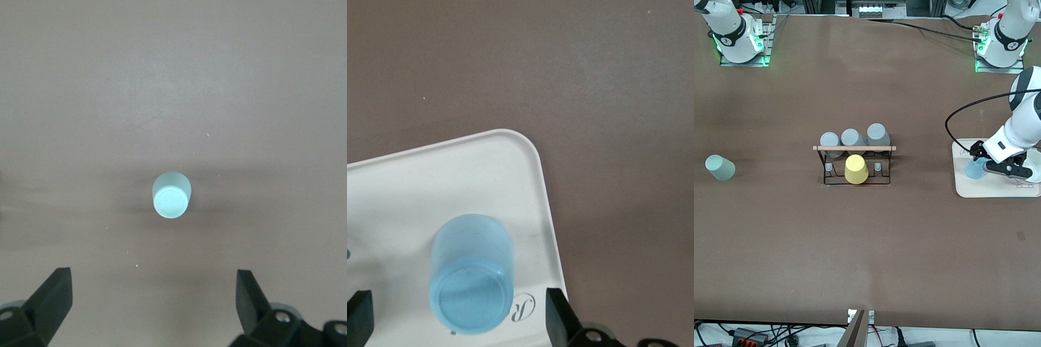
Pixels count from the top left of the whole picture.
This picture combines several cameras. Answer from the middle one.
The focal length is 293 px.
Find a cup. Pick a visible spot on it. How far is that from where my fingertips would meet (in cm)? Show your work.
Where the fingertips would meet: pixel (460, 294), depth ~ 16.4 cm
Cup: pixel (471, 284), depth ~ 18.9 cm
Forward = object depth - fingertip depth = 18.9 - 16.4 = 2.5 cm
Right of the fingertips ~ 0.6 cm
Down from the fingertips ~ 0.2 cm
Total distance = sqrt(forward**2 + right**2 + down**2) = sqrt(2.5**2 + 0.6**2 + 0.2**2) = 2.6 cm
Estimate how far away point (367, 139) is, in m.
0.257
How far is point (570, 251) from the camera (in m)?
0.276
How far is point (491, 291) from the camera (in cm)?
19.1
